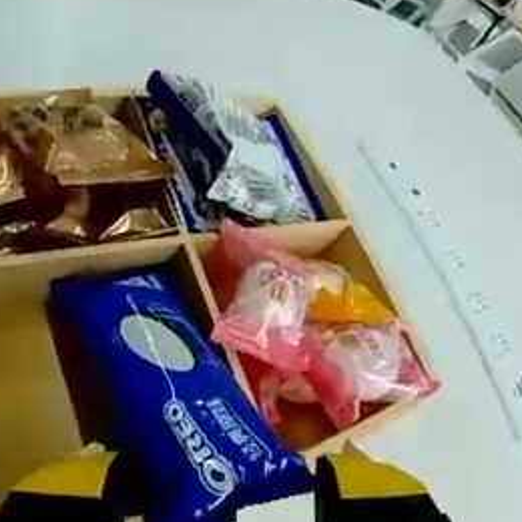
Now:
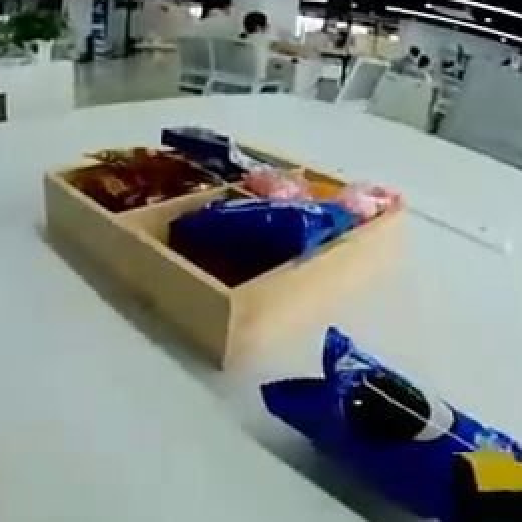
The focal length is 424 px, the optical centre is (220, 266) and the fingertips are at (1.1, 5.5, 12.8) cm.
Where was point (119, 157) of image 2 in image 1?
[25, 126]
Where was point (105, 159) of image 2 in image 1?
[11, 120]
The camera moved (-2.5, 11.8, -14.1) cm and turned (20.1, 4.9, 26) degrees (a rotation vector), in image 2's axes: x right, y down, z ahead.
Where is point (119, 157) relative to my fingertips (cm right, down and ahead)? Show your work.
In image 1: (25, 126)
Lens distortion: noticeable, but triangulation still works here
Corrected for the turn = (25, 126) rotated by (-20.1, -4.9, -26) degrees = (-26, 382)
Parallax in y = 382 - 157 = 225 px
Pixels from centre = 382 - 266 = 116 px
Depth = (focal length * move down - pixels from centre * move ahead) / parallax = (424 * 11.8 - 116 * (-14.1)) / 225 = (5003.2 - (-1635.6)) / 225 = 6638.8 / 225 = 29.5 cm
Right of the camera ~ -7.4 cm
Down from the camera ~ -8.0 cm
Offset = (right, down, depth) - fingertips = (-7.4, -8.0, 29.5) - (1.1, 5.5, 12.8) = (-8.5, -13.5, 16.7) cm
Between the fingers? no
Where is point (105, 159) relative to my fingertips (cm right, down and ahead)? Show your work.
In image 1: (11, 120)
Lens distortion: noticeable, but triangulation still works here
Corrected for the turn = (11, 120) rotated by (-20.1, -4.9, -26) degrees = (-42, 382)
Parallax in y = 382 - 159 = 223 px
Pixels from centre = 382 - 266 = 116 px
Depth = (focal length * move down - pixels from centre * move ahead) / parallax = (424 * 11.8 - 116 * (-14.1)) / 223 = (5003.2 - (-1635.6)) / 223 = 6638.8 / 223 = 29.8 cm
Right of the camera ~ -8.5 cm
Down from the camera ~ -7.9 cm
Offset = (right, down, depth) - fingertips = (-8.5, -7.9, 29.8) - (1.1, 5.5, 12.8) = (-9.6, -13.4, 17.0) cm
Between the fingers? no
